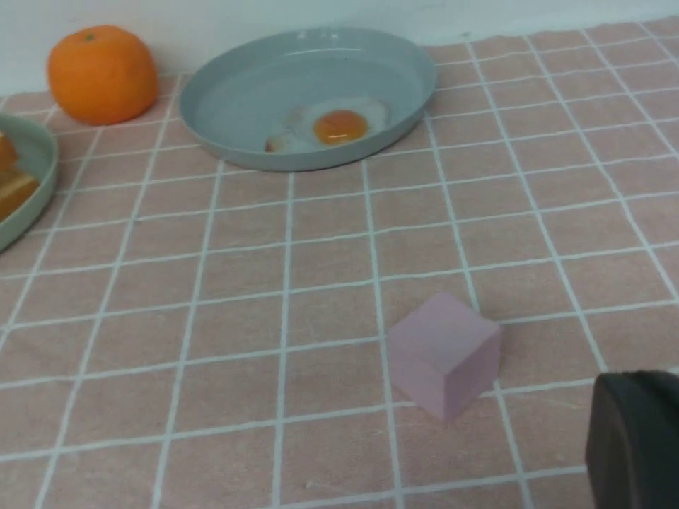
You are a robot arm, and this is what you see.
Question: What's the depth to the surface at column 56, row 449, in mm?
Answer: 286 mm

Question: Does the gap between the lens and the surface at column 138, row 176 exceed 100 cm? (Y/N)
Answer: N

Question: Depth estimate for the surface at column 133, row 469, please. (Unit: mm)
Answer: 272 mm

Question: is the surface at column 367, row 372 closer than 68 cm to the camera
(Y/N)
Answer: Y

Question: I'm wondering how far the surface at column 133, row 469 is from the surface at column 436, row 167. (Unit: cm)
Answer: 24.8 cm

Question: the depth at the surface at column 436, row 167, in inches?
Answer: 16.1 in

